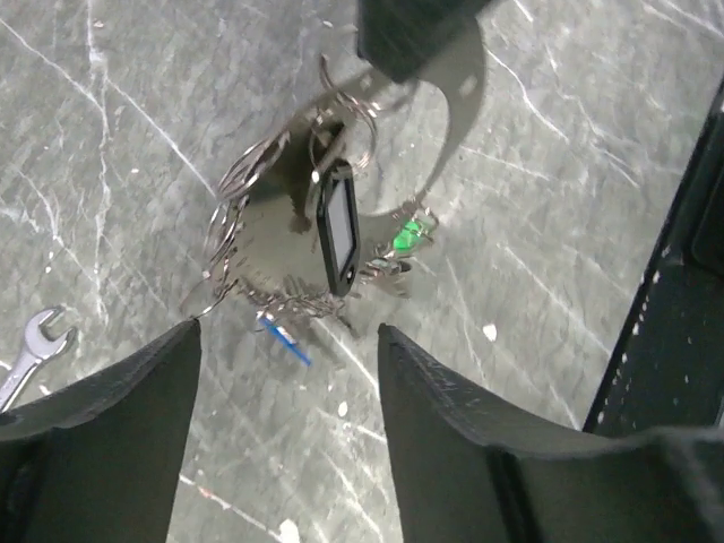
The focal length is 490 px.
[INFO] TCP to the silver key along tool axis: 0.085 m
[INFO] lateral correction for the silver key: left
